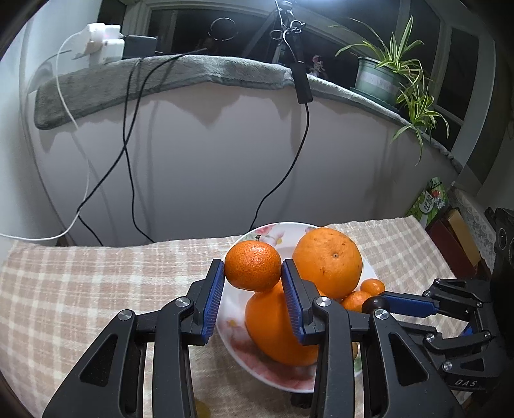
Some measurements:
Query: If you moved straight from the lens to each object at the same pace, which trip, to the grey-padded ledge near (180, 75) or the potted spider plant near (390, 75), would be quicker?
Result: The grey-padded ledge
Query: Suppose a detector swapped the horizontal pixel positions of the grey-padded ledge near (180, 75) and the potted spider plant near (390, 75), with x growing rightward. Would the x-value it gives the grey-padded ledge near (180, 75) be too small or too large?
Result: Too large
Query: If the picture were reflected across its vertical centre line, is the tangerine near (252, 266) then to the right or left of the potted spider plant near (390, 75)?
Result: Right
